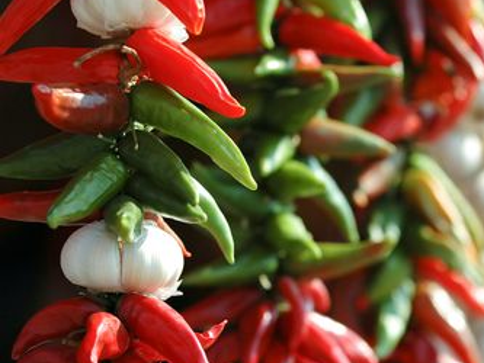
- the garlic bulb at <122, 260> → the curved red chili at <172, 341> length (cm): 4.0
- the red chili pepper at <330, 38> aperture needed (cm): 1.7
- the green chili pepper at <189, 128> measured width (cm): 1.5
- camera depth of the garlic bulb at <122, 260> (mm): 843
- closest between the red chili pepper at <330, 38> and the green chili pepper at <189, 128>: green chili pepper
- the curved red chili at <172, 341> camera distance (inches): 33.2
